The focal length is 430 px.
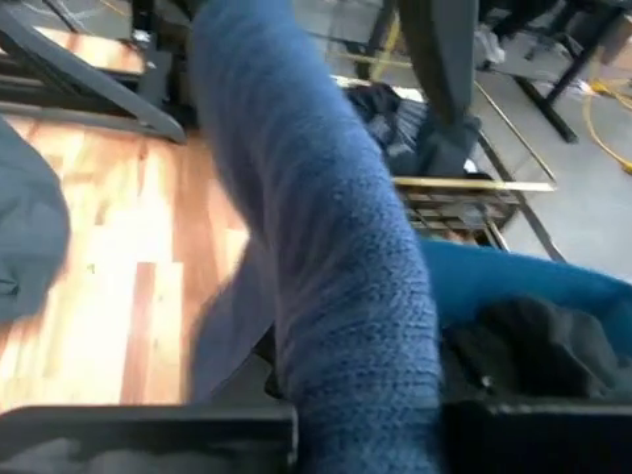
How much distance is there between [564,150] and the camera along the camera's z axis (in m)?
2.744

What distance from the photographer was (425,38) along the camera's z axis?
0.258 feet

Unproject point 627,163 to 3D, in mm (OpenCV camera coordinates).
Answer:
(1964, -463, 2844)

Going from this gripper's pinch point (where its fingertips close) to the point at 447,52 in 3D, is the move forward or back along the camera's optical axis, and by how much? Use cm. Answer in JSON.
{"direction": "back", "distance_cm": 3.2}

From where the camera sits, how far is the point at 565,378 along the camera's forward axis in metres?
0.279

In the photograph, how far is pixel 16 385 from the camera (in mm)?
297

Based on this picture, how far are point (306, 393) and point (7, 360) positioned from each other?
0.348m

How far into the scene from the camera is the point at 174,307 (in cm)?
37.8

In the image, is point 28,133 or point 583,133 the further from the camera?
point 583,133

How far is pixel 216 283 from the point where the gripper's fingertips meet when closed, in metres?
0.315

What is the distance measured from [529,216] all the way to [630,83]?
100.23 inches

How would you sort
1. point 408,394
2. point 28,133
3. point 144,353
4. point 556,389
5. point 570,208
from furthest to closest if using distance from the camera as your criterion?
1. point 570,208
2. point 28,133
3. point 144,353
4. point 556,389
5. point 408,394

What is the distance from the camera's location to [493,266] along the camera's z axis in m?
0.357

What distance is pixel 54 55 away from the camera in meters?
0.427

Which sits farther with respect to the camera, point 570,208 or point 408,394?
point 570,208

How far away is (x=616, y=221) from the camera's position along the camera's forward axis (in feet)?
7.784

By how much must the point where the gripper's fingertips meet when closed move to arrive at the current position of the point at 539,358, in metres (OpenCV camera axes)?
(0.148, 0.064, 0.189)

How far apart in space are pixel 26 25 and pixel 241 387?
505mm

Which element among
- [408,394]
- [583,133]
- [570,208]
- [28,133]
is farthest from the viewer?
[583,133]

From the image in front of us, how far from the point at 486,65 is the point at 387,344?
3607 mm

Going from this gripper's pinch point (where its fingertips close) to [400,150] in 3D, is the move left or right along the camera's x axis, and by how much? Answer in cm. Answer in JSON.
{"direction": "right", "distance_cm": 8.3}

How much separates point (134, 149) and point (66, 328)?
240 mm

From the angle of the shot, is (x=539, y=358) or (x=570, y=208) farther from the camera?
(x=570, y=208)

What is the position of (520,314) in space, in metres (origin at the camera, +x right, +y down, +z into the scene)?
(0.147, 0.056, 0.319)

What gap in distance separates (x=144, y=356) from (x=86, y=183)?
21.2 cm

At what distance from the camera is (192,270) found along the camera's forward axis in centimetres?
40.9

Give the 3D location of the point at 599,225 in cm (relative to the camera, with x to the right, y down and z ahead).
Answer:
(145.8, -5.8, 230.8)
